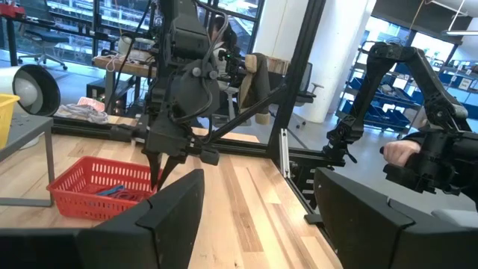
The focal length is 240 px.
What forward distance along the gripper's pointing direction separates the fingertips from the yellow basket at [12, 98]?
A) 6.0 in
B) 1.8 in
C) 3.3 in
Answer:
A
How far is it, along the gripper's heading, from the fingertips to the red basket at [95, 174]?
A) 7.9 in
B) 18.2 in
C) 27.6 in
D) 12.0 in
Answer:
D
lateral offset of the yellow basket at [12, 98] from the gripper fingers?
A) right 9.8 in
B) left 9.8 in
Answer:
B
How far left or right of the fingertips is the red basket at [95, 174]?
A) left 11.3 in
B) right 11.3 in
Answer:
A
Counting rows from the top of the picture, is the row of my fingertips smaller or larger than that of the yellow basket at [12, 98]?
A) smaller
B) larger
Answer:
B
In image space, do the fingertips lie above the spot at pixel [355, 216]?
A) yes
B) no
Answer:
A
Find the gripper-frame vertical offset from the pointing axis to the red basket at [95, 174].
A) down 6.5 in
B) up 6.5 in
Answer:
A
